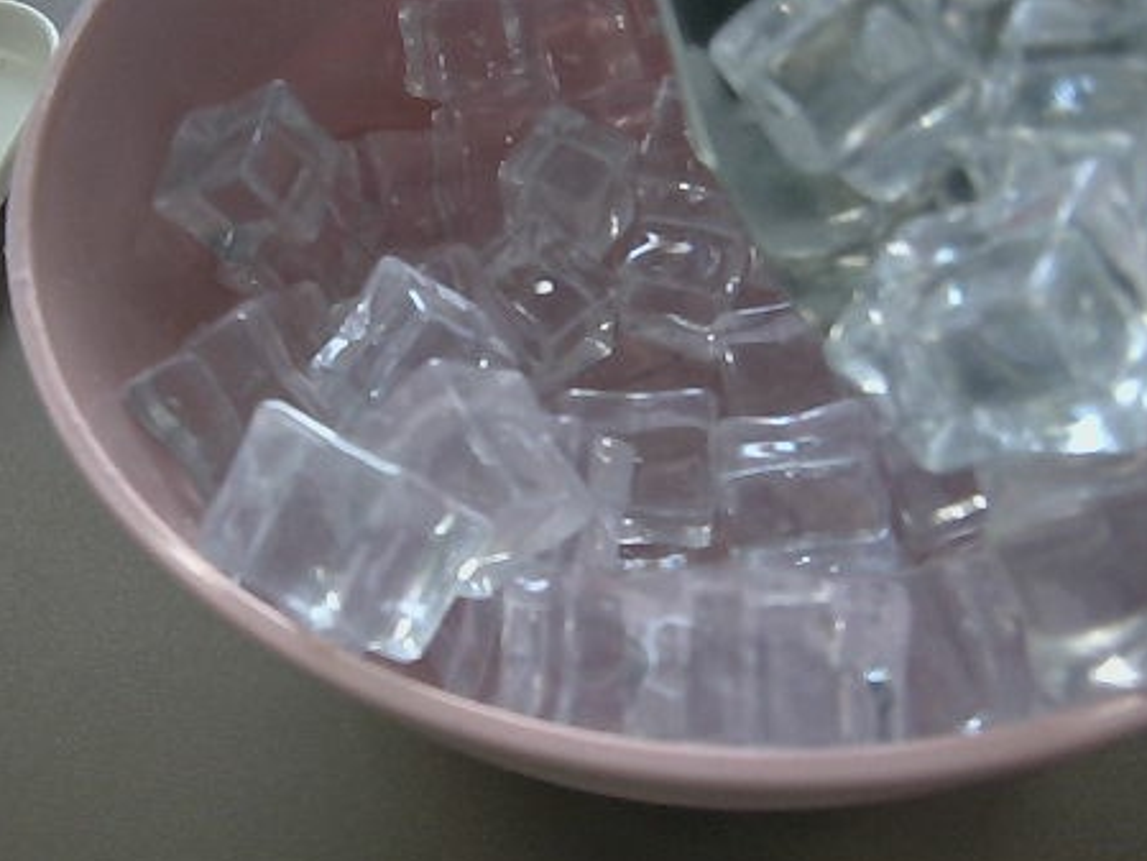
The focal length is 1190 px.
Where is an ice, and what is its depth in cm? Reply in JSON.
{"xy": [325, 530], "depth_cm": 16.5}
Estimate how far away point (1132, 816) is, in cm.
19.3
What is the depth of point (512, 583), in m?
0.169
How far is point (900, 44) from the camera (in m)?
0.179
